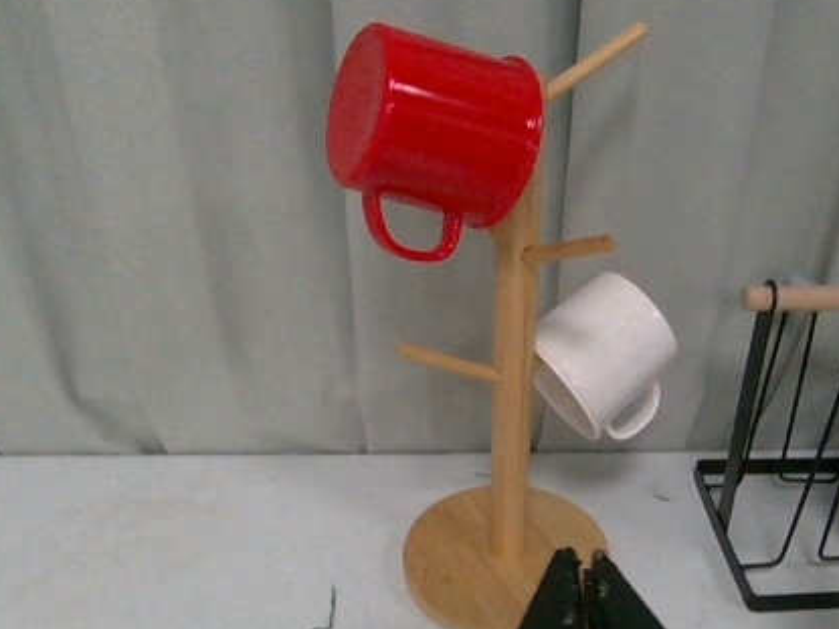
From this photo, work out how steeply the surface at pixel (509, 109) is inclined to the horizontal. 55 deg
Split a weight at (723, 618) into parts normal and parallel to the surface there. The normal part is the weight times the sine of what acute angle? 90 deg
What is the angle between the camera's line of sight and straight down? 62 deg
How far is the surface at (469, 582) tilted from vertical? 89 deg
